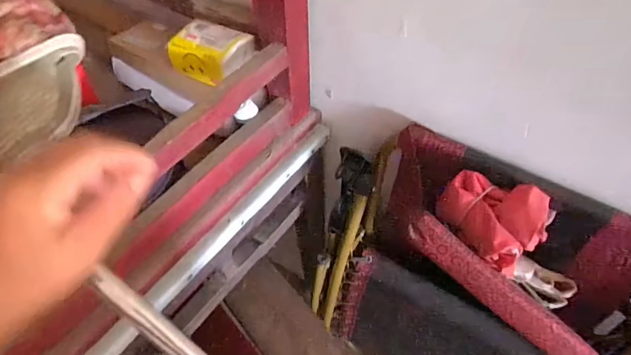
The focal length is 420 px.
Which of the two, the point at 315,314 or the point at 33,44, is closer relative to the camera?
the point at 33,44

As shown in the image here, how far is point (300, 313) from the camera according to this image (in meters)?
1.052

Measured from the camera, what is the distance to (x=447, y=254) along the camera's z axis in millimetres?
661

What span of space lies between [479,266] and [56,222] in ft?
1.938

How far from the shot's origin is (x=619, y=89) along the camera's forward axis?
520 mm

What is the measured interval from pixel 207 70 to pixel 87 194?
0.507 metres

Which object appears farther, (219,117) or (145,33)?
(145,33)

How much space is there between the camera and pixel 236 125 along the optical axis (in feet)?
2.479

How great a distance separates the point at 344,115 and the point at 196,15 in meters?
0.353

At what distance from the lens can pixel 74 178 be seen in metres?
0.241

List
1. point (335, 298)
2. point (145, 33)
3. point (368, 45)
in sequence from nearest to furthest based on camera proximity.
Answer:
point (368, 45) → point (145, 33) → point (335, 298)

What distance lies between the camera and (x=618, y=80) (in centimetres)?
52.2

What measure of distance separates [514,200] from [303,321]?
61.7 cm

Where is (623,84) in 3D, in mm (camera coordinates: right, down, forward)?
(381, -115, 513)

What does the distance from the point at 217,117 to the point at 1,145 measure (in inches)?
12.62

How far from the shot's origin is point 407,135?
0.731m

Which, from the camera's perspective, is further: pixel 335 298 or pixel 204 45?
pixel 335 298

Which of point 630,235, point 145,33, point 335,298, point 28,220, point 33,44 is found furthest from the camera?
point 335,298

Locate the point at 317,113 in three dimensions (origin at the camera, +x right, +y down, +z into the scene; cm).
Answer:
(0.4, -13.2, 85.9)

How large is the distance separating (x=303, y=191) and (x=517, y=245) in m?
0.457

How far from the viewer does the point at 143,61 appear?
2.805 ft

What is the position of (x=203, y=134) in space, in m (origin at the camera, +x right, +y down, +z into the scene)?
(-0.163, -0.063, 0.609)

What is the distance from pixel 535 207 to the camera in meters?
0.609
